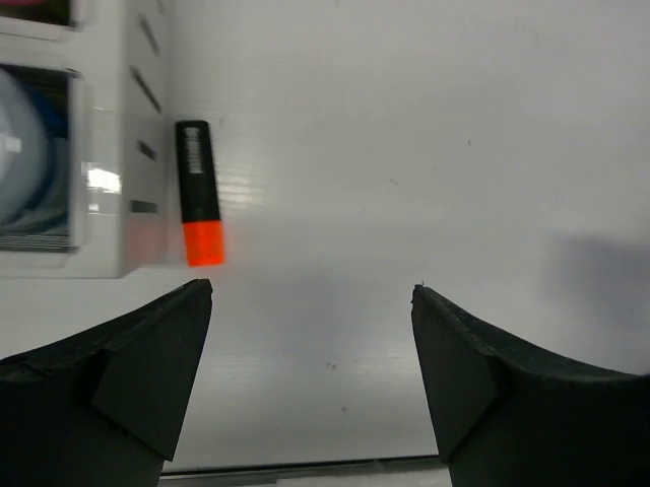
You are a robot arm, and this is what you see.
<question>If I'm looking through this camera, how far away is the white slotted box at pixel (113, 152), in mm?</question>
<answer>167 millimeters.</answer>
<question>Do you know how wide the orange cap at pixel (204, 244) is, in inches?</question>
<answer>1.0 inches.</answer>
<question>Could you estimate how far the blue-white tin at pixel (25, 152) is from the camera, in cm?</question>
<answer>13.1 centimeters.</answer>
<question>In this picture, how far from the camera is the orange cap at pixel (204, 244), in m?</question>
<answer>0.287 meters.</answer>
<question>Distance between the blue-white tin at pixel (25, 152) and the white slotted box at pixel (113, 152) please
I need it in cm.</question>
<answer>3.9 centimeters.</answer>
